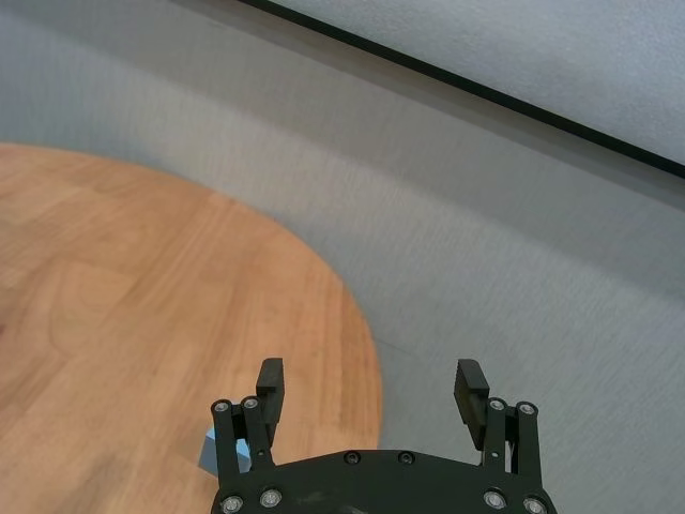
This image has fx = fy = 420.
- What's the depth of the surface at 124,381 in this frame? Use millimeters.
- approx. 287 mm
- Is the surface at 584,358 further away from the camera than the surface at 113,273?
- yes
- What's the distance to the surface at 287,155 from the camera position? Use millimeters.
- approx. 548 mm
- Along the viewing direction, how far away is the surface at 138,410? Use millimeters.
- approx. 272 mm
